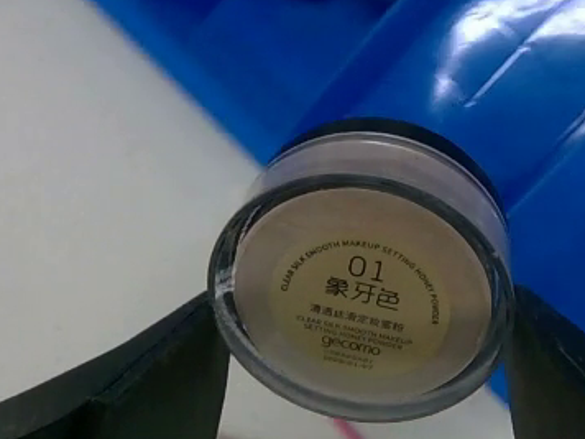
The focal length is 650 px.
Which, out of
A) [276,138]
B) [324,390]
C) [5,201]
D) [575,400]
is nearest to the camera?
[575,400]

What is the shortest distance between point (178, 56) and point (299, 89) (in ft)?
0.259

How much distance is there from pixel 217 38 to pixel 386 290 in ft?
0.676

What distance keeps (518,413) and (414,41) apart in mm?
198

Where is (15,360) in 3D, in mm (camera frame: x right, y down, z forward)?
(-155, 80, 393)

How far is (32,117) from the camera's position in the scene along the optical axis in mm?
365

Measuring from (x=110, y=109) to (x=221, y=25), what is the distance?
7.8 cm

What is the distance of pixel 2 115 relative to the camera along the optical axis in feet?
1.216

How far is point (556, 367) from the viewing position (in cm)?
9.4

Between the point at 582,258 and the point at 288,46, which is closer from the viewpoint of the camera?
the point at 582,258

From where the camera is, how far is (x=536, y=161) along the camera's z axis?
0.275 metres

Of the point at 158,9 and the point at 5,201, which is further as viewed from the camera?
the point at 5,201

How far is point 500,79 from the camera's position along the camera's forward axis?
27.5cm

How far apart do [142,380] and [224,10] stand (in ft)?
0.803

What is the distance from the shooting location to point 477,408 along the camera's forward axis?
12.07 inches

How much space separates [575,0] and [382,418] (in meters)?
0.206

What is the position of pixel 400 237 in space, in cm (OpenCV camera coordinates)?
(2.0, 0.3, 12.0)

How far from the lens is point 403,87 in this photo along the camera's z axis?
289 millimetres

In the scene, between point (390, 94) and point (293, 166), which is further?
point (390, 94)

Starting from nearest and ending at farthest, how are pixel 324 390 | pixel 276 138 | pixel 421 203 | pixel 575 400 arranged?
pixel 575 400
pixel 421 203
pixel 324 390
pixel 276 138

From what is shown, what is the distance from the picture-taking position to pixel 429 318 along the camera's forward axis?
12.7 centimetres

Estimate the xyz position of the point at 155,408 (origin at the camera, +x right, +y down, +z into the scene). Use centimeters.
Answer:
(-2.1, 2.9, 10.3)

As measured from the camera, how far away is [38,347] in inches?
15.21
